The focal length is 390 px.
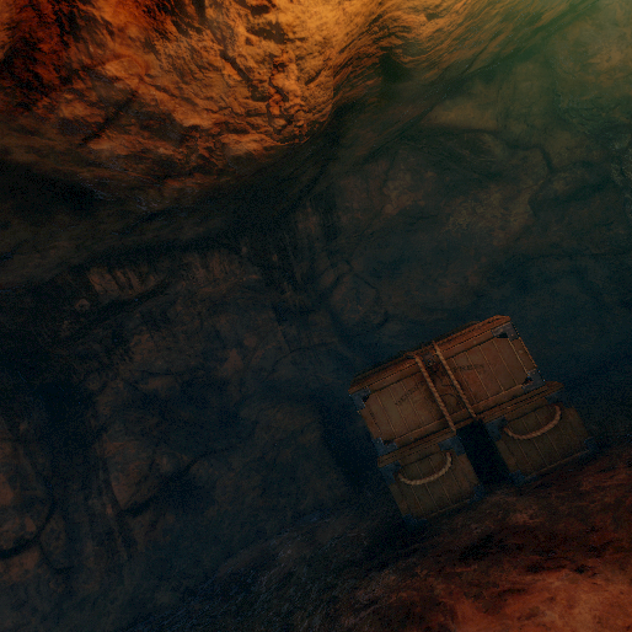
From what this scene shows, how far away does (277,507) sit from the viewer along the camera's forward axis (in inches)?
266

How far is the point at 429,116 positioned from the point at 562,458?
5536mm

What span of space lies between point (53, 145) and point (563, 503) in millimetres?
5769

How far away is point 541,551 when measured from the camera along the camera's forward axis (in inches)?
128

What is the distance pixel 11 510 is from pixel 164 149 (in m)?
5.43

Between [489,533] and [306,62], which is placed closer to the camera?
[306,62]

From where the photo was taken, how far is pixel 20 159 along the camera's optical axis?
359 centimetres

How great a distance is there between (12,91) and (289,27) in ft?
7.19

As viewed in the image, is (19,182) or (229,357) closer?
(19,182)

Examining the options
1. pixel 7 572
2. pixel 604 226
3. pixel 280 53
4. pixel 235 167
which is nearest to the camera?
pixel 280 53

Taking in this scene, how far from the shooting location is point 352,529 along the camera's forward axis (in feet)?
17.6

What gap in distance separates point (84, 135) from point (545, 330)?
7844 mm

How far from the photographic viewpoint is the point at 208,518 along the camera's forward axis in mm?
7076

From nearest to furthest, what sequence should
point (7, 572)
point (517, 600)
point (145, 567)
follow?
point (517, 600) → point (7, 572) → point (145, 567)

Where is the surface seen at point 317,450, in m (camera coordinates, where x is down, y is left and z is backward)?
(2.37, -0.02, -7.07)

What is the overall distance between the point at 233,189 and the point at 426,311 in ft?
16.2

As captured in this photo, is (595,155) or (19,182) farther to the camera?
(595,155)

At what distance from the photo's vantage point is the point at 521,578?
297 cm

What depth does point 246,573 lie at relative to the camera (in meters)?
5.60

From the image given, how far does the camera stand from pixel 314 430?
7354mm

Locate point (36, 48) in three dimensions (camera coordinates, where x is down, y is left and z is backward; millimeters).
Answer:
(-1910, 1995, -2688)

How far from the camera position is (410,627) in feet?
9.74

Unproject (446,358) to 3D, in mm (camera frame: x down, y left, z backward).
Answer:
(481, -1515, -4635)
